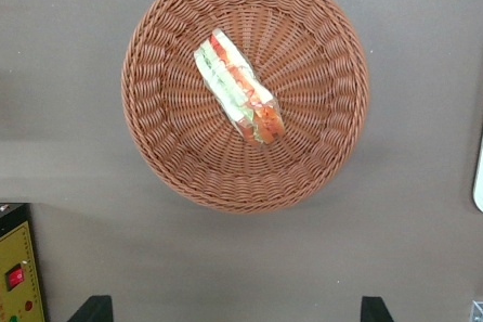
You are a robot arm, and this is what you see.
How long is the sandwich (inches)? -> 5.7
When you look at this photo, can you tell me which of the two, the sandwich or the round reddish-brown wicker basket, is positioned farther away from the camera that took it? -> round reddish-brown wicker basket
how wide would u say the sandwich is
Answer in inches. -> 1.9
